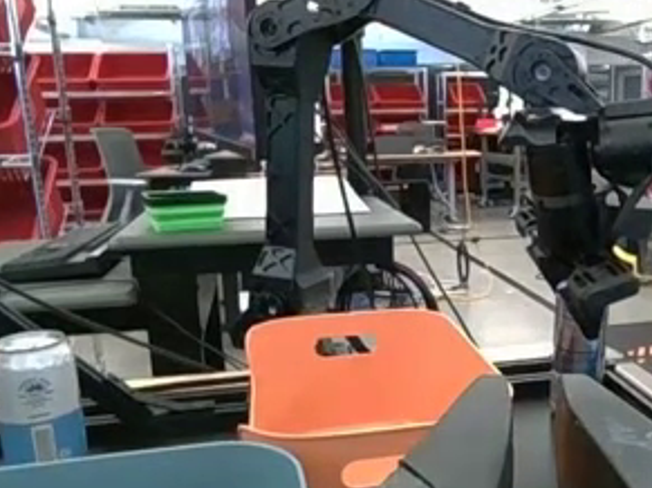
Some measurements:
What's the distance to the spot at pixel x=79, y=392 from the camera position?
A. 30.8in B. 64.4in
A
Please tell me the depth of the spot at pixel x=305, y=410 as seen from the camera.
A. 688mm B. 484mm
A
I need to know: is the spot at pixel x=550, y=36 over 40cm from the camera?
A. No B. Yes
B
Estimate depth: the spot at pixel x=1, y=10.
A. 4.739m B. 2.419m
B
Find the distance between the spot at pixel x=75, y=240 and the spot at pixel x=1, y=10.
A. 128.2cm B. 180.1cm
A
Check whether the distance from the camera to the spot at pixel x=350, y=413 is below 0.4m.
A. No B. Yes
A
